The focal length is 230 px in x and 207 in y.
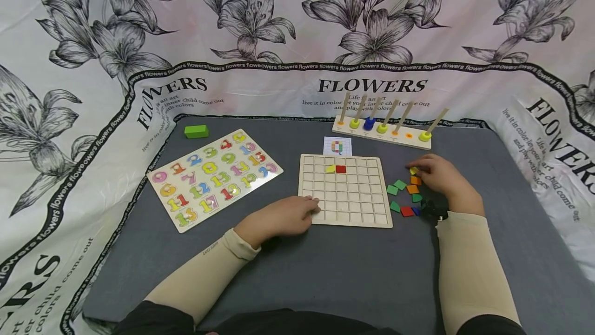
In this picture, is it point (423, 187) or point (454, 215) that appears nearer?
point (454, 215)

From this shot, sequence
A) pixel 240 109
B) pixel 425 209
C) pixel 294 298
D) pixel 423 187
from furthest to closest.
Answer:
1. pixel 240 109
2. pixel 423 187
3. pixel 425 209
4. pixel 294 298

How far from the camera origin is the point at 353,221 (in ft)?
1.740

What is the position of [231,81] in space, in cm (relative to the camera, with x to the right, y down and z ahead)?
(-17.4, -27.2, 63.8)

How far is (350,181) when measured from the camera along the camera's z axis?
0.596m

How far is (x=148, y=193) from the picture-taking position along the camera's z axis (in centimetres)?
57.9

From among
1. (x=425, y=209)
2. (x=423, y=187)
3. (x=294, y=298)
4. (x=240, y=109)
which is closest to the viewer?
(x=294, y=298)

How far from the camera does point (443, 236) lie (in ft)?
1.518

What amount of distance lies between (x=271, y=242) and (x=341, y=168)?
28.1 centimetres

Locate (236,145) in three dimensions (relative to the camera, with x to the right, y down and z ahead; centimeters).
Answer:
(-16.7, -7.2, 66.8)

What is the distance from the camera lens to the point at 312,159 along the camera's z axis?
25.12 inches

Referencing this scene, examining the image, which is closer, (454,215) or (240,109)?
(454,215)

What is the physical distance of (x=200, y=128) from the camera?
0.678 meters

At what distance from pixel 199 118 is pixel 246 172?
313mm

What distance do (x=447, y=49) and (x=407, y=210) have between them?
44.9 cm

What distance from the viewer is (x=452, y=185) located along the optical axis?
48.5 centimetres

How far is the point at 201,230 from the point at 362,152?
485 millimetres

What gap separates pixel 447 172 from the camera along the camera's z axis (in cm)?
50.7

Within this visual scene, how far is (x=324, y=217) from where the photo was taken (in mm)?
539

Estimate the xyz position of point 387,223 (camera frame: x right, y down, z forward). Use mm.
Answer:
(221, 144, 527)

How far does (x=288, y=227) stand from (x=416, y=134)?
51.3 cm

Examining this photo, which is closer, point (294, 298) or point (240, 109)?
point (294, 298)

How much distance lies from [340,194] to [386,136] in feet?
0.850
